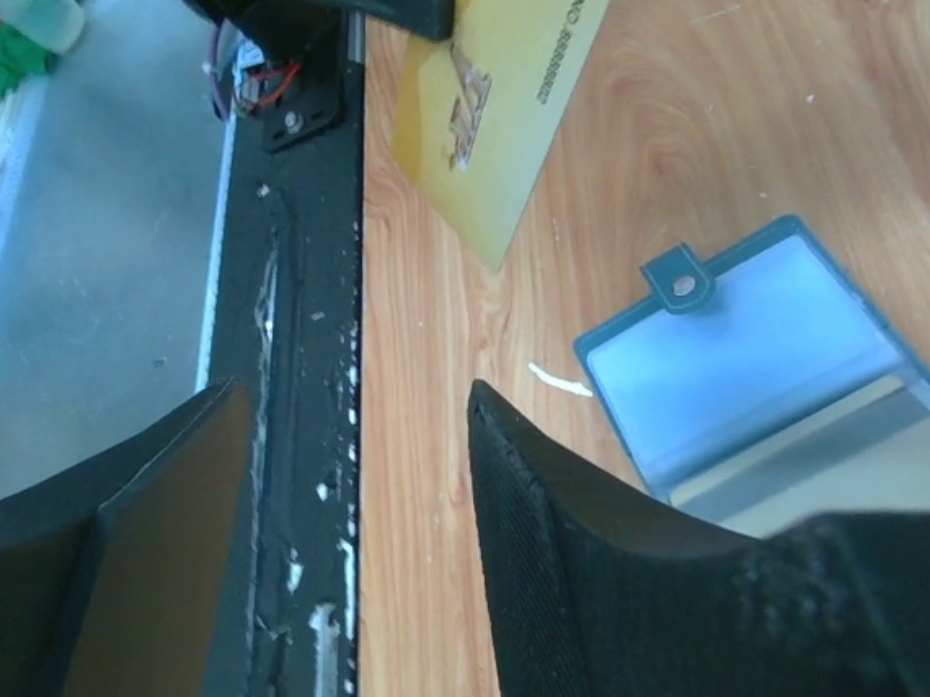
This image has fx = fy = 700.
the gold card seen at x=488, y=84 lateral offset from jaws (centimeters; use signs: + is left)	-3
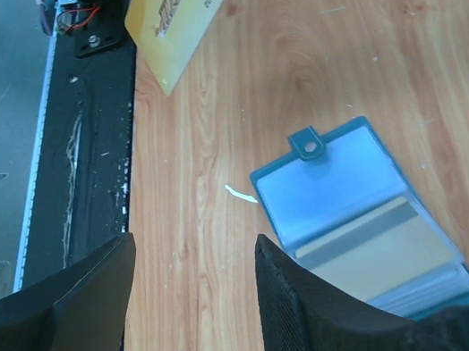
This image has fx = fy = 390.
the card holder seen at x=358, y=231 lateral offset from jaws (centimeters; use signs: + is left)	-11
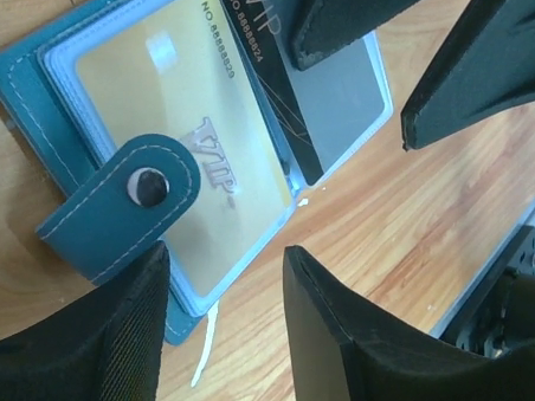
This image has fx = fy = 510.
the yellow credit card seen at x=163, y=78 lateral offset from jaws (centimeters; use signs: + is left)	+2
